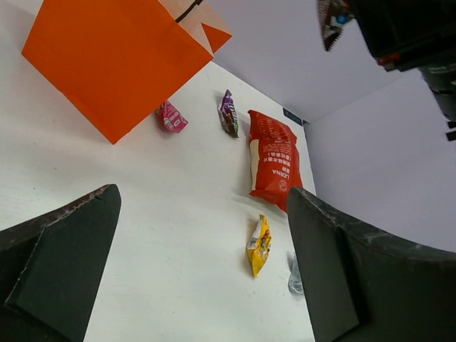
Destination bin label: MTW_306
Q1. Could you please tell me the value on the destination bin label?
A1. The destination bin label is MTW_306.

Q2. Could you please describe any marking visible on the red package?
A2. The red package has pale, whitish lettering or printing on its front.

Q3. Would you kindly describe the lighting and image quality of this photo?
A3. The scene is fairly evenly lit with soft shadows, and the image is slightly grainy but reasonably clear.

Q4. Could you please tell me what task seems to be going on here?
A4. The gripper seems to be picking up or sorting small packaged items on a white surface.

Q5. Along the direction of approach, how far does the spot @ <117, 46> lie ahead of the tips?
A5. 0.290 meters.

